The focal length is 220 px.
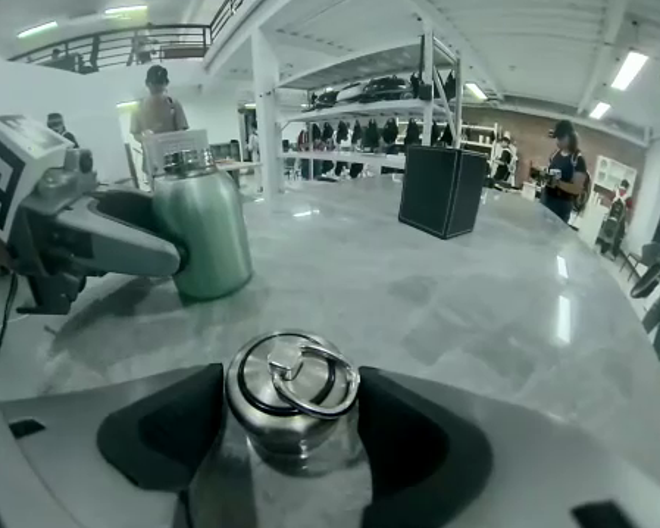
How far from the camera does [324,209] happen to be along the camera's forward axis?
41.9 cm

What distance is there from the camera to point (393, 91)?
143.7cm

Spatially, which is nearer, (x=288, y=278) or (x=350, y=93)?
(x=288, y=278)

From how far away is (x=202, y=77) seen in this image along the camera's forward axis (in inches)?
130.07

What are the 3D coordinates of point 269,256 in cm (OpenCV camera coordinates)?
(-6.9, -0.8, 24.7)

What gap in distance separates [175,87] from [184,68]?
1.932 ft

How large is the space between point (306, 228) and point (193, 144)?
148.1 cm

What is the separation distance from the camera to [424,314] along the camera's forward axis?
16.7 centimetres

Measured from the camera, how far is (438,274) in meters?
0.22

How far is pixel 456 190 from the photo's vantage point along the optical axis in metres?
0.27

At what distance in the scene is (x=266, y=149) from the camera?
101.61 inches

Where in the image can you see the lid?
(296, 384)

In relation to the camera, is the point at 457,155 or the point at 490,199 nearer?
the point at 457,155

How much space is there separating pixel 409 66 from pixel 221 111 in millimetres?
5440

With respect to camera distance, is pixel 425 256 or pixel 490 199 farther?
pixel 490 199

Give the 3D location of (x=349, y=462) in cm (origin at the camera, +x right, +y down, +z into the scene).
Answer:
(1.2, 9.1, 8.4)

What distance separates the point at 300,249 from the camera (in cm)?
26.2

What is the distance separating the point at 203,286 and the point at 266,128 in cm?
294.2
